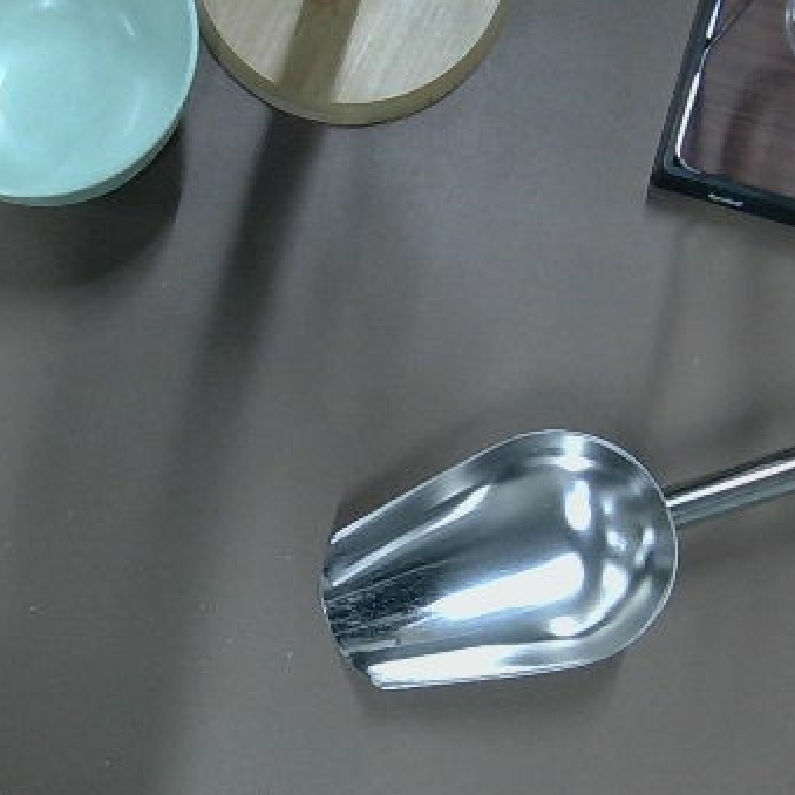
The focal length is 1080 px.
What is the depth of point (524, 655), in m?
0.455
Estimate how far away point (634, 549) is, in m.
0.449
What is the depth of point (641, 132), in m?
0.497
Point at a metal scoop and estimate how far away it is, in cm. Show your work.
Location: (524, 564)
Edge pixels: (599, 439), (628, 644)
Span in pixels = sqrt((628 - 599)^2 + (644 - 439)^2) = 207 px
Real span: about 8.4 cm
Distance = focal length * real span / span in pixels = 1080 * 8.4 / 207 = 43.8 cm
